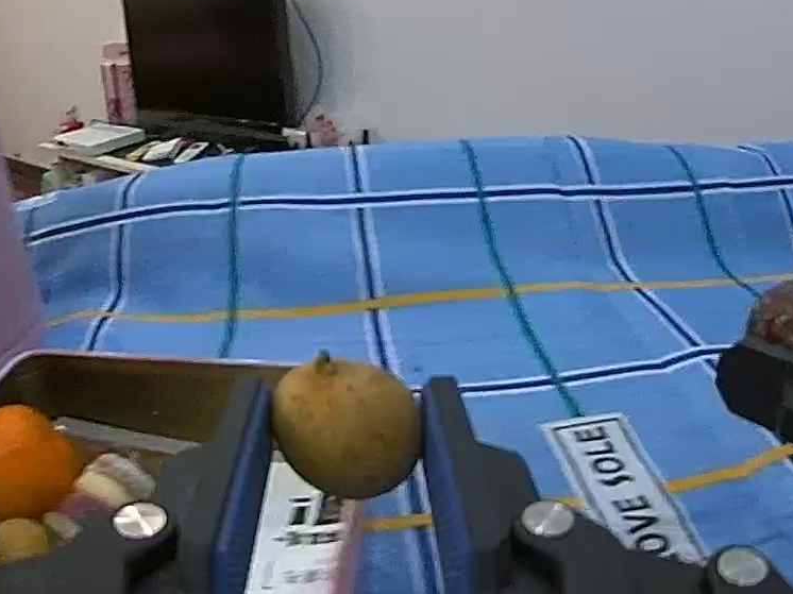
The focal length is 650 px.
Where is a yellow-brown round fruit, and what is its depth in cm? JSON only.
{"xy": [349, 429], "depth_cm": 11.0}
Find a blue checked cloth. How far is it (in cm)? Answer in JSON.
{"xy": [567, 276], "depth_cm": 37.2}
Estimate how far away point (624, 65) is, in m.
1.34
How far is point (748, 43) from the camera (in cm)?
114.5
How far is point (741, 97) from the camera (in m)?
1.20
